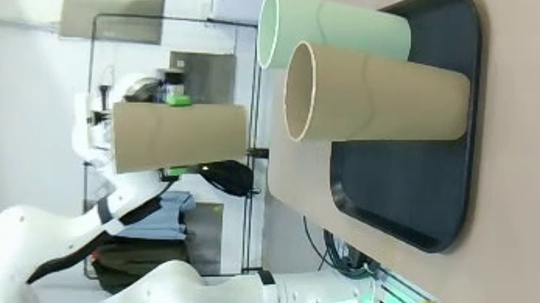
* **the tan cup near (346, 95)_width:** 0.070 m.
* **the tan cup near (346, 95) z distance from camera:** 0.440 m.
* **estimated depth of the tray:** 0.618 m.
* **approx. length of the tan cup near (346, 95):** 0.167 m.
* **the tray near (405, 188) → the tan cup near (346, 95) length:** 0.205 m.
